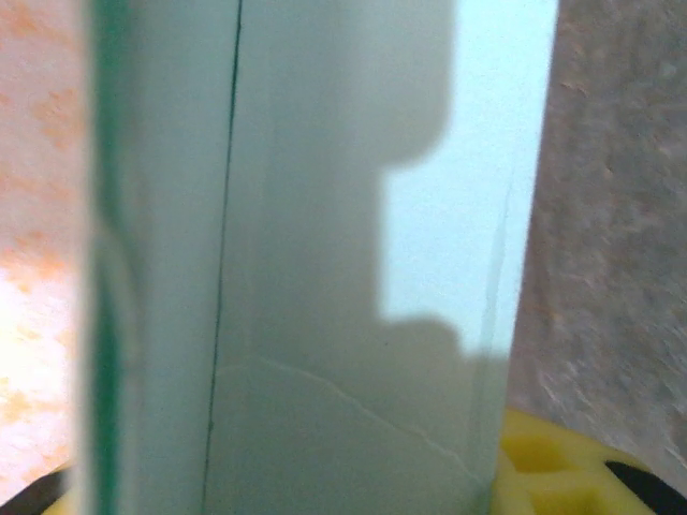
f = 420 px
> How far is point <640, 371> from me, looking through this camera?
16.0 cm
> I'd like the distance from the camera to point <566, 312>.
18.4 cm
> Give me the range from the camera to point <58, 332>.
42.5 cm
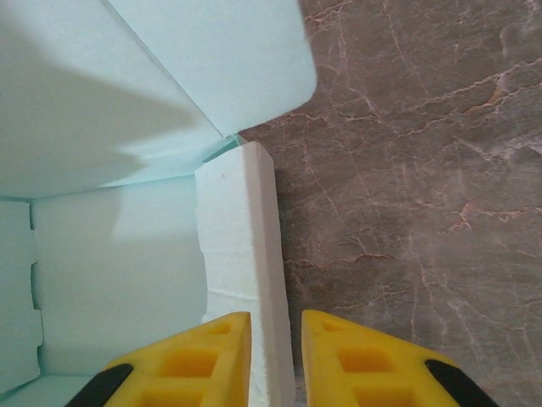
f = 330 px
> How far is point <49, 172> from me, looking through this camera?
15.0 cm
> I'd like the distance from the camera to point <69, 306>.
18.0 cm
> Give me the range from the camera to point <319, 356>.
6.7 cm
